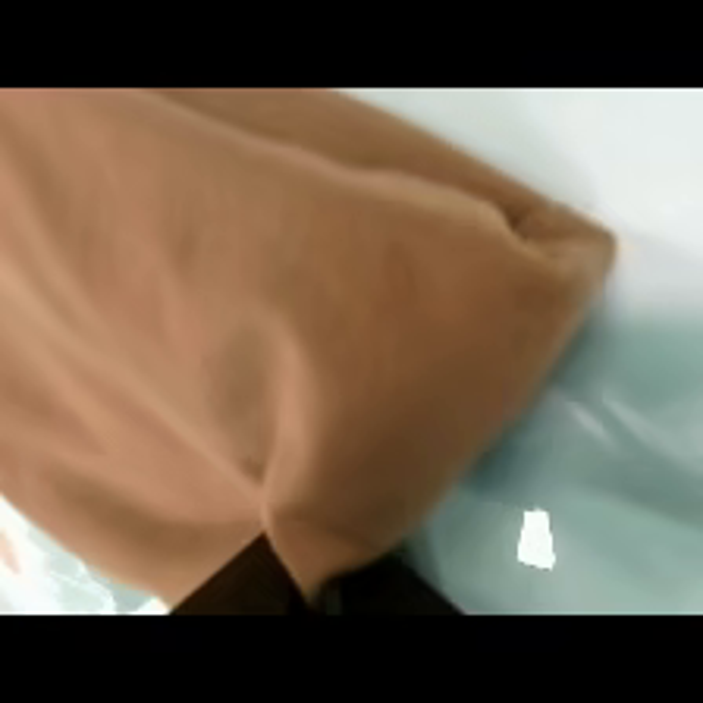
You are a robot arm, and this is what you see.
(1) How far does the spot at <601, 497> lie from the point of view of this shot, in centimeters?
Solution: 15.1
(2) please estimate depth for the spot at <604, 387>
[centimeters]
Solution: 14.1
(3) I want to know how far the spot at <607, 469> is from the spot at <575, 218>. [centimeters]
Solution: 5.2
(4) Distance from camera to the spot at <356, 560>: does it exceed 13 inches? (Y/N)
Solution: N
